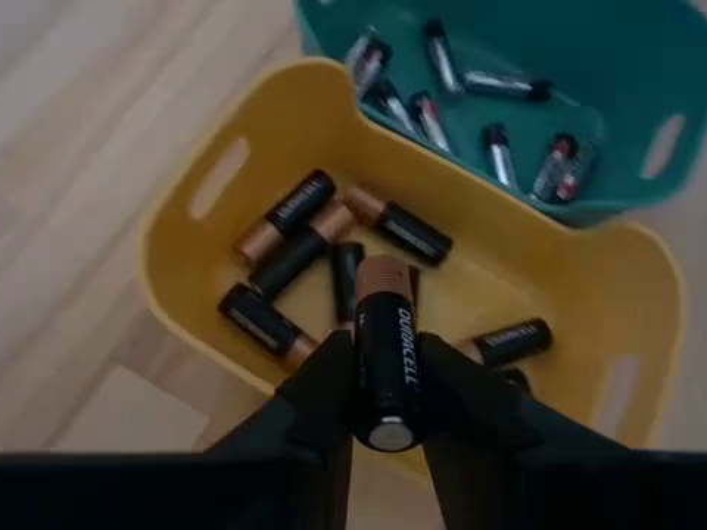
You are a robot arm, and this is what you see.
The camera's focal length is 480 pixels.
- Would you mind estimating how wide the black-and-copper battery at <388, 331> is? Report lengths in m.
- Roughly 0.012 meters.
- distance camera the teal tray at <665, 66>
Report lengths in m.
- Approximately 0.200 meters.
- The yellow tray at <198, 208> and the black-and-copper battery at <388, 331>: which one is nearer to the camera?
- The black-and-copper battery is nearer.
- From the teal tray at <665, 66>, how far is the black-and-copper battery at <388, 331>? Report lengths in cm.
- Just about 19.2 centimeters.
